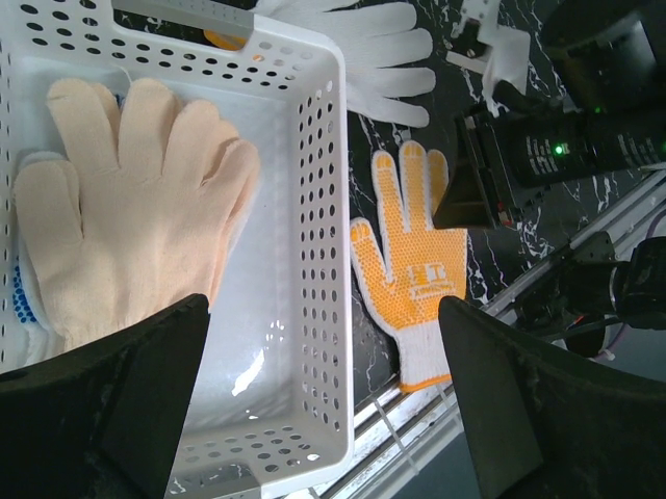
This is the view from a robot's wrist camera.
The vertical direction in the picture that takes the cream glove @ x=128, y=222 to the basket @ x=272, y=413 is down.
compared to the basket @ x=272, y=413, the cream glove @ x=128, y=222 is more to the left in this shot.
Horizontal move in the image needed to bring the basket @ x=272, y=413 to the yellow-palmed glove @ x=421, y=267: right.
